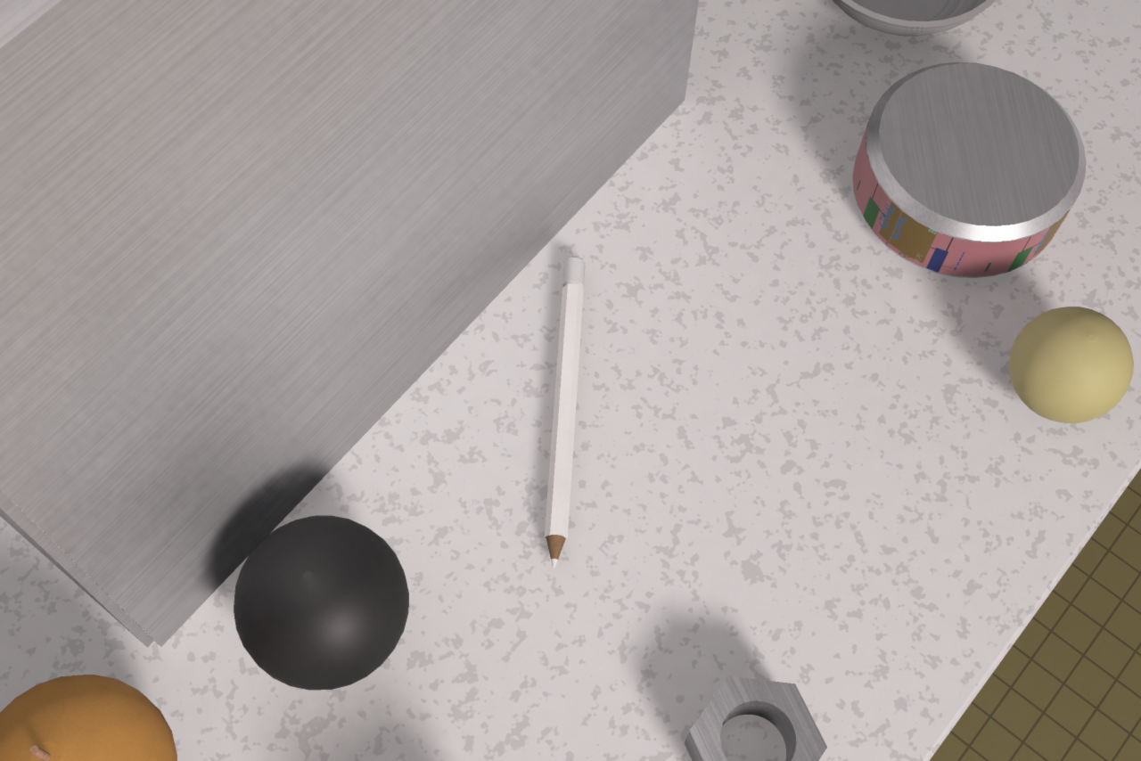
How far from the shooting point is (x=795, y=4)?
1.932 feet

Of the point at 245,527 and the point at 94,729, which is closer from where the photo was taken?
the point at 94,729

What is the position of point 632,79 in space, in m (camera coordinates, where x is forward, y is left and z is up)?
(0.504, -0.023, 0.114)

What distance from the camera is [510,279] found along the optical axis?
1.716 feet

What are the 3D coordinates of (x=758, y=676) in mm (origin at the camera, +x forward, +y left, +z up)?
(457, -64, -102)

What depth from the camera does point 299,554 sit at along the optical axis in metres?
0.416

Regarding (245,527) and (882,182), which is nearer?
(245,527)

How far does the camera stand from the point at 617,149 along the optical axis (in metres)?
0.534

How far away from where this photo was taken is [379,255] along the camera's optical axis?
0.418m

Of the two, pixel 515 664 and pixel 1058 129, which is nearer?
pixel 515 664

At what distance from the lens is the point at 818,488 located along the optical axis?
48.8 cm

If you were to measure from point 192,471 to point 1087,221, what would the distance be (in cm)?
36.4

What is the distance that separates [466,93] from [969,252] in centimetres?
21.5

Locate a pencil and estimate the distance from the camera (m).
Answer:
(564, 408), 0.492 m

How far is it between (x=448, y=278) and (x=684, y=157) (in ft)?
0.435

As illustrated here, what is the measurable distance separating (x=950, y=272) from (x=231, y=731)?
317 mm

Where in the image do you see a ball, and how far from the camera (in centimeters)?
[321,602], 41.0 centimeters

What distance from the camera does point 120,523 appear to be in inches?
15.15

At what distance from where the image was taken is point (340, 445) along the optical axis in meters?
0.483
